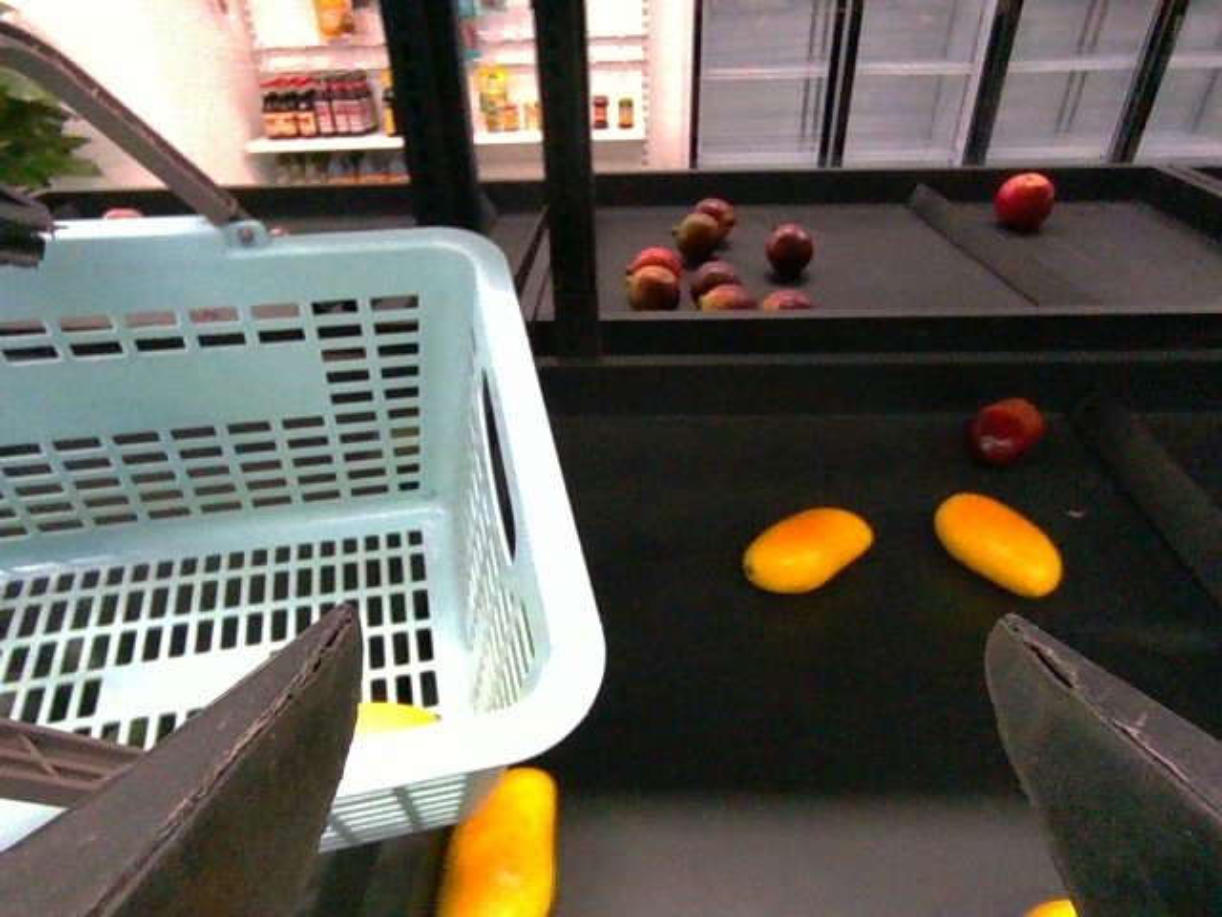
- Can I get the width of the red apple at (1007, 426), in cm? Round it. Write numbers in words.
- seven centimetres
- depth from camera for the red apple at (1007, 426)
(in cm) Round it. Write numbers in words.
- seventy-eight centimetres
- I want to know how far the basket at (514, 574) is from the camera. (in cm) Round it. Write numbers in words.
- twenty-nine centimetres
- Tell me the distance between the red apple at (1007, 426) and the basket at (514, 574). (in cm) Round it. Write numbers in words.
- sixty-six centimetres
